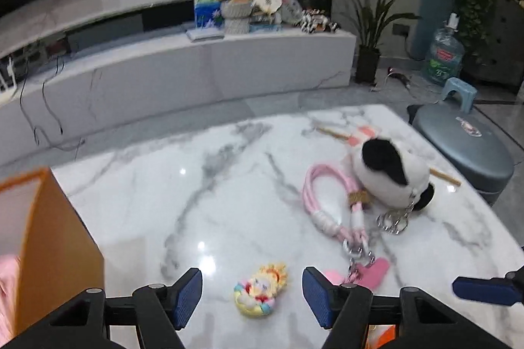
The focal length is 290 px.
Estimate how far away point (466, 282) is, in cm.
15.4
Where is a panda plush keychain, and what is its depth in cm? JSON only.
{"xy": [390, 172], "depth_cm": 24.2}
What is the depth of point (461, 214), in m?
0.287
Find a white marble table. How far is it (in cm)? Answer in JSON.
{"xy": [184, 214], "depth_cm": 28.7}
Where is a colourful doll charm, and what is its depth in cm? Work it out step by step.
Position in the image: (261, 291)
Edges: (252, 275), (274, 304)
Span in the image = √((274 - 252)² + (304 - 275)²) = 36 px
Actual span ≈ 2.9 cm
Depth = focal length · actual span / span in the image = 290 · 2.9 / 36 = 23.4 cm
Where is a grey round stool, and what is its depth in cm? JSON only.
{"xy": [466, 146], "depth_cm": 39.8}
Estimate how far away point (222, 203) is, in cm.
29.8
